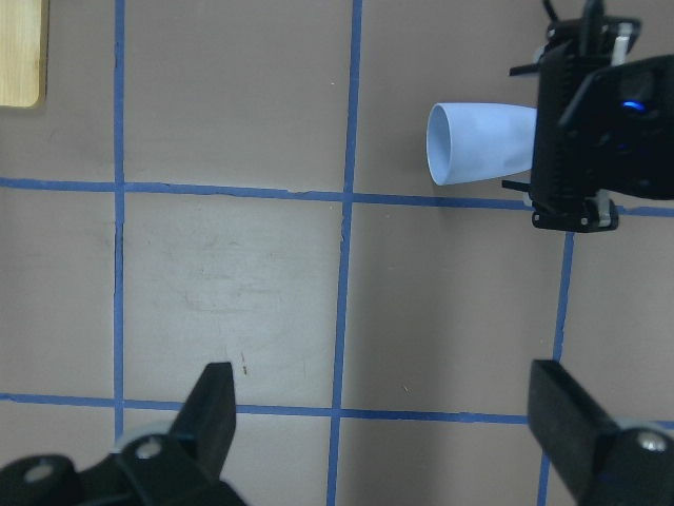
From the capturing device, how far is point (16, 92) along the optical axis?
0.49 m

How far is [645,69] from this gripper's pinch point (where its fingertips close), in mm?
194

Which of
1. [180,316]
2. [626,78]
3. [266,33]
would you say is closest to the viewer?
[626,78]

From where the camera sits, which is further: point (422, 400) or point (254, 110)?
point (422, 400)

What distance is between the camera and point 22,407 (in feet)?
1.77

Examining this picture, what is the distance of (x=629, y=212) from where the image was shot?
0.52 m

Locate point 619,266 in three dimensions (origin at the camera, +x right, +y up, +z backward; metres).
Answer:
(0.294, -0.016, -0.528)

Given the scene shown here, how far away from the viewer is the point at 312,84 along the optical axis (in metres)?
0.50

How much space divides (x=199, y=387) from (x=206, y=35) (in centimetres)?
45.5

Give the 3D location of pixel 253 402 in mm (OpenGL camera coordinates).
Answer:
(-102, -166, -541)

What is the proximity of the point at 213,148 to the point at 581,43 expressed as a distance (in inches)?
13.85

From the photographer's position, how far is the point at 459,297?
0.53m

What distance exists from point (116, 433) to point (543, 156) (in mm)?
517

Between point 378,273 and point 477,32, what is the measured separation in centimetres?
26.5

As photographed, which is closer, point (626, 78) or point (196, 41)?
point (626, 78)

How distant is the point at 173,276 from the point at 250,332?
10.1 cm

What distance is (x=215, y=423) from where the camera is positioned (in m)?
0.12

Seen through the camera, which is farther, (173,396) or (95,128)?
(173,396)

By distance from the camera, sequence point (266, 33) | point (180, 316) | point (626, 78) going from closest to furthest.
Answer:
point (626, 78), point (266, 33), point (180, 316)

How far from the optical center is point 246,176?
0.51 meters

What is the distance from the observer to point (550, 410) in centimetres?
12.8

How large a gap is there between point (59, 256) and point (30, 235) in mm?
37

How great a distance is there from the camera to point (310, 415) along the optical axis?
1.784ft

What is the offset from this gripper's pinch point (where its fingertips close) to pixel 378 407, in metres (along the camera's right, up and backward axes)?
(0.025, -0.134, -0.385)

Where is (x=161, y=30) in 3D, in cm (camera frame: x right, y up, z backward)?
(-18.4, 22.1, -49.1)

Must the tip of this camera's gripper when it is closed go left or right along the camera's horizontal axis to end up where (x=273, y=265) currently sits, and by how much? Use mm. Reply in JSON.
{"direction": "left", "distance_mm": 88}

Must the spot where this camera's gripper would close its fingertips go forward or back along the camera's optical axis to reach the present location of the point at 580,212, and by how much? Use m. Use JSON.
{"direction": "forward", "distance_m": 0.162}
